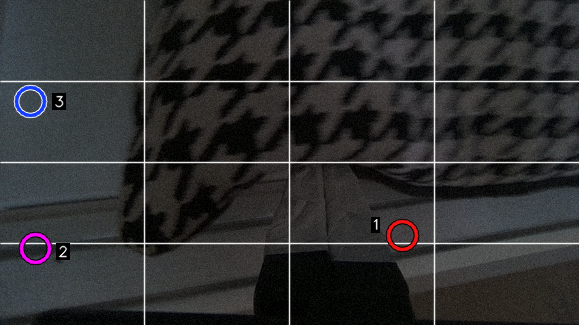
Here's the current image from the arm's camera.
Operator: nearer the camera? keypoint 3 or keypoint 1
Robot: Depth-wise, of keypoint 3 and keypoint 1, the nearer is keypoint 3.
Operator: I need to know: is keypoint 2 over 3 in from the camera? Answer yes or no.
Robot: yes
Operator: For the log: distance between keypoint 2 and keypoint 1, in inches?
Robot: The straight-line distance between keypoint 2 and keypoint 1 is 10.1 in.
